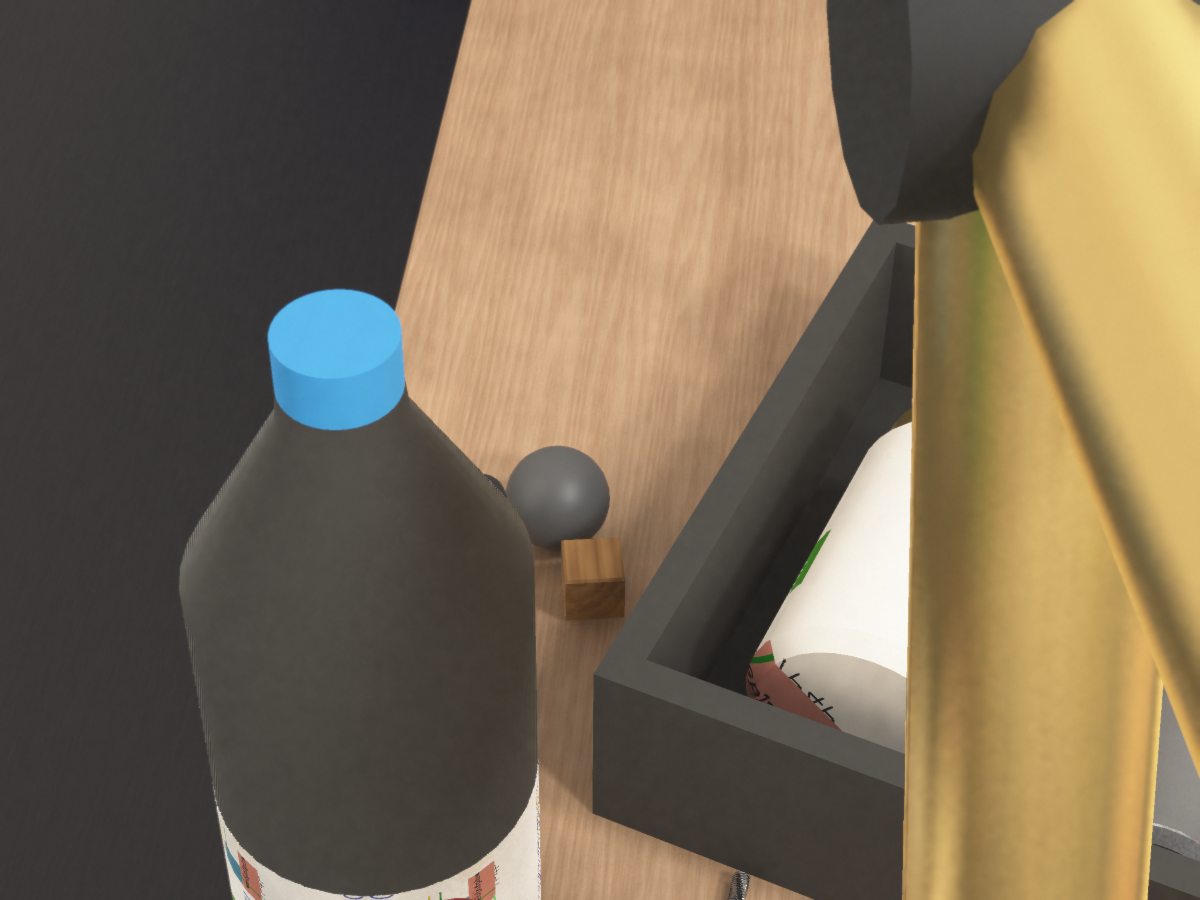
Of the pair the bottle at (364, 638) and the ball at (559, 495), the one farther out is the ball.
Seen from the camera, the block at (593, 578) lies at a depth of 876 millimeters.
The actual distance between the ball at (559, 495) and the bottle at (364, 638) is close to 332 millimeters.
